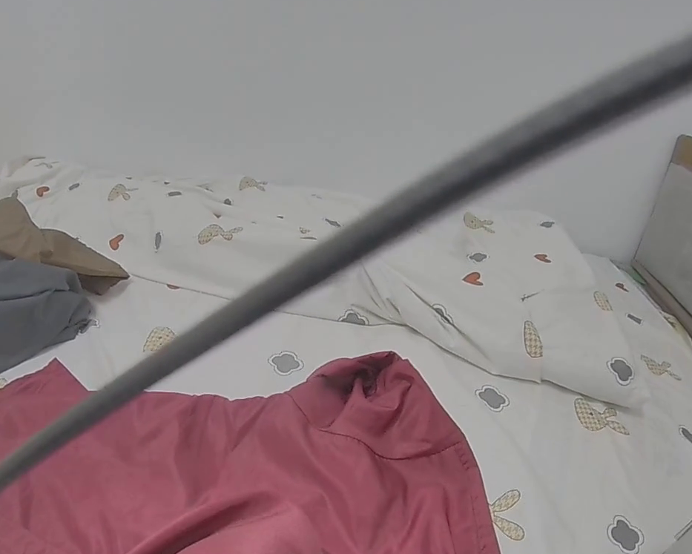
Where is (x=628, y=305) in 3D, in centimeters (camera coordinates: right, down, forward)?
(67.4, 3.1, 82.6)

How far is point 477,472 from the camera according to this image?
0.340m

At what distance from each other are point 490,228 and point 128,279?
2.756 ft

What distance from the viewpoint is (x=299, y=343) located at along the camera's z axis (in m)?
0.549

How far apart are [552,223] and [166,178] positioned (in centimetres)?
107.5

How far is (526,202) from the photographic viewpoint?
1070mm

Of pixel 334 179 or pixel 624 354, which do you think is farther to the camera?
pixel 334 179

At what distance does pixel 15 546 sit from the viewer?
0.680 feet

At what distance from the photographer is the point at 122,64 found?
98.0 cm

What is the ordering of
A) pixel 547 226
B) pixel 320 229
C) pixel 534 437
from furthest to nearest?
pixel 547 226
pixel 320 229
pixel 534 437

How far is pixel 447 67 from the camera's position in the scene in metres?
0.941

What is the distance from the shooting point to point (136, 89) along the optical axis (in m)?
1.012

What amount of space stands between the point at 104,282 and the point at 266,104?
64.2cm

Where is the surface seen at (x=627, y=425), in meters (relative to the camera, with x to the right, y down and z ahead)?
(0.407, 0.182, 0.459)

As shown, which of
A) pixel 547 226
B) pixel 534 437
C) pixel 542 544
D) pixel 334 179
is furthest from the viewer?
pixel 334 179

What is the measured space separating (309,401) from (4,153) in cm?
157.1

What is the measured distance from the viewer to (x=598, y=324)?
1.873ft

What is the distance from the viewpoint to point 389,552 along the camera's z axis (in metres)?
0.271

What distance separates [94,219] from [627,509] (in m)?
1.144

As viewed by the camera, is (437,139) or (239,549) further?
(437,139)

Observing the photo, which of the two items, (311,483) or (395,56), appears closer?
(311,483)

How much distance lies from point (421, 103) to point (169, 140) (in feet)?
2.305

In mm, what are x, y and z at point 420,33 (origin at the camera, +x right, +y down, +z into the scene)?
(193, -604, 914)
